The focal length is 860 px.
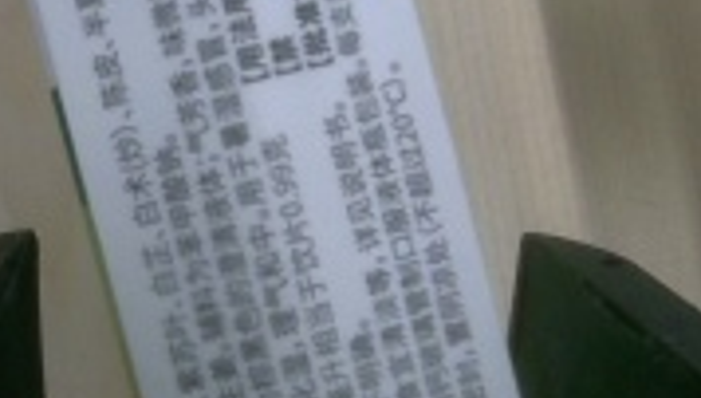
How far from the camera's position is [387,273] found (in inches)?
2.46

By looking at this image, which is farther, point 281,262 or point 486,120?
point 486,120

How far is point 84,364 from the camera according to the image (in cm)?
14.9

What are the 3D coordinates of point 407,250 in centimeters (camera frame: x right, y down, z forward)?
(0.4, 0.4, 6.3)

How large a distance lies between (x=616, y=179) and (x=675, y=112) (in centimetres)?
1.7

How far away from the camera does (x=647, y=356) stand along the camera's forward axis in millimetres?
80

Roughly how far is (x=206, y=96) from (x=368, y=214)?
0.047 feet

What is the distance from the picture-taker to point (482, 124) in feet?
0.552

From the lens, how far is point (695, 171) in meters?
0.178

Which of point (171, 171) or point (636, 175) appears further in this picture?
point (636, 175)

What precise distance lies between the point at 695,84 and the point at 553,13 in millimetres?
31

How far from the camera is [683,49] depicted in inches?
7.01

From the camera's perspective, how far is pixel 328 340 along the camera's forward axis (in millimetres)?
61

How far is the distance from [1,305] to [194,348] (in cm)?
3.0

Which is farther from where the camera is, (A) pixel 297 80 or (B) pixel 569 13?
(B) pixel 569 13

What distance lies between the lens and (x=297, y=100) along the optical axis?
61mm

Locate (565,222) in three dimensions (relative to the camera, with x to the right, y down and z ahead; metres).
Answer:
(0.039, 0.005, 0.172)

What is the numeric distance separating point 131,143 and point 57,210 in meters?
0.097

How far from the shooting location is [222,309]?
60mm

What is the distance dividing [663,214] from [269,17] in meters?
0.133

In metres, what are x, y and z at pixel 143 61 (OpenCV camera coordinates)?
(-0.015, -0.010, 0.059)
